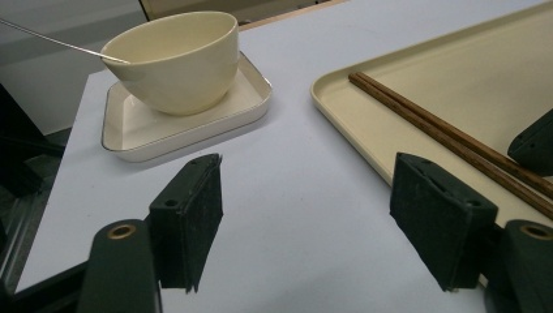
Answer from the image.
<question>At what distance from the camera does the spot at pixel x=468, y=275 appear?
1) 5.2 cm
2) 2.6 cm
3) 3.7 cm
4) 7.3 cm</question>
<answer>4</answer>
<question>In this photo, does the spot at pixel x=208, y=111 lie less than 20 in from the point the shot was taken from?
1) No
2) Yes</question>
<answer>2</answer>
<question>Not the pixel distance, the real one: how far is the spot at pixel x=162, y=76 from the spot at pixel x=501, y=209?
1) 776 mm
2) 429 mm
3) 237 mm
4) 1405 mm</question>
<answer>3</answer>
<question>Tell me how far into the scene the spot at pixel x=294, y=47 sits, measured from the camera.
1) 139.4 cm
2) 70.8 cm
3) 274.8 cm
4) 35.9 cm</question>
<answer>4</answer>
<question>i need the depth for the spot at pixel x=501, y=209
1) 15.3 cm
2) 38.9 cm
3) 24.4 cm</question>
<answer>1</answer>
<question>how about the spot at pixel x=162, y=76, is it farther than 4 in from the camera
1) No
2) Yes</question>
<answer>2</answer>
